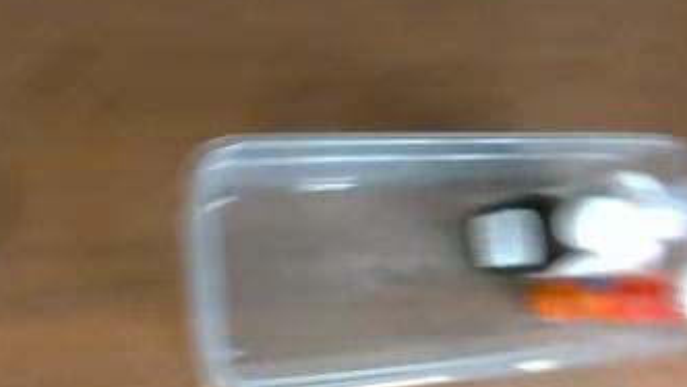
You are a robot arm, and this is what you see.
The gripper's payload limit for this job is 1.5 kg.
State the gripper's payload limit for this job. The payload limit is 1.5 kg.
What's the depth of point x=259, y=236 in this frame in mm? 433 mm
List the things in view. A clear container, a dark item with a pale face, a bright white item, an orange-red item and a brown surface.
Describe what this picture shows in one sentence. A blurry view of a clear plastic container on a brown wooden-looking surface, with a black-and-white item, a bright white item and an orange-red item at its right end.
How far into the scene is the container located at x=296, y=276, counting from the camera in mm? 438 mm
